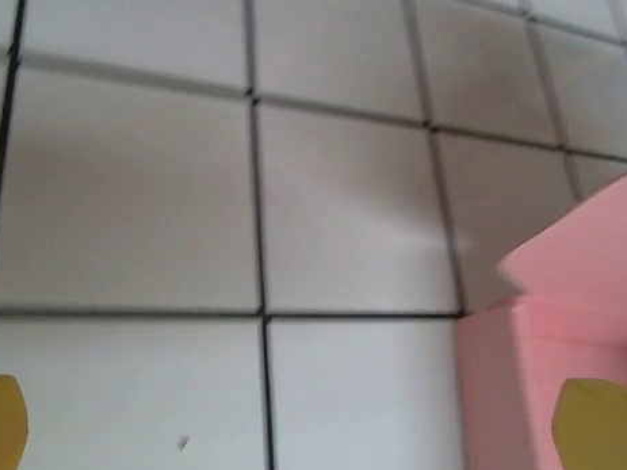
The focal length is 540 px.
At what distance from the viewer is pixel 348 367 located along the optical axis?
222mm

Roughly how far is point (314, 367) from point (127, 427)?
0.241ft

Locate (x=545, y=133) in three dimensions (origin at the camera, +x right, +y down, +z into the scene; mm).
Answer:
(139, -61, 326)

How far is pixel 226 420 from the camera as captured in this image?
0.637 ft

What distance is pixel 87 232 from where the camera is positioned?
0.632ft

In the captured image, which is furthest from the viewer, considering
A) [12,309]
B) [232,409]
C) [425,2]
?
[425,2]

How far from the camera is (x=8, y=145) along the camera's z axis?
18.9 cm

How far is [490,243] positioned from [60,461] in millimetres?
214

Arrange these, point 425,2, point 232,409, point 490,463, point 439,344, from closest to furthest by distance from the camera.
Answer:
point 232,409 → point 490,463 → point 439,344 → point 425,2

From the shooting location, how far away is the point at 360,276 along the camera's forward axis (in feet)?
0.781

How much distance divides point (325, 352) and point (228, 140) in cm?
9.9

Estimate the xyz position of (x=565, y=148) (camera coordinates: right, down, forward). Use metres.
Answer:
(0.152, -0.053, 0.330)

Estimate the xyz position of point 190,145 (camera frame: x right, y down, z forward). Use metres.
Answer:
(-0.052, -0.038, 0.222)

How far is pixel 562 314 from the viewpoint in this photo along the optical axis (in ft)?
0.798

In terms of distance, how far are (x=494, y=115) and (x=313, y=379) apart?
0.626 ft

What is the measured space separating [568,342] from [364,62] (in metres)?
0.175

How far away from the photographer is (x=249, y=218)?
0.223m

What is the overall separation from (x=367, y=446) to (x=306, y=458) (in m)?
0.027

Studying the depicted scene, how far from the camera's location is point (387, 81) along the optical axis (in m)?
0.283

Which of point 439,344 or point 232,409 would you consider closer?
point 232,409

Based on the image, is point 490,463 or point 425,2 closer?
point 490,463

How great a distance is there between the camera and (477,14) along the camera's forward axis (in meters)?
0.337

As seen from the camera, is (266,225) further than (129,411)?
Yes
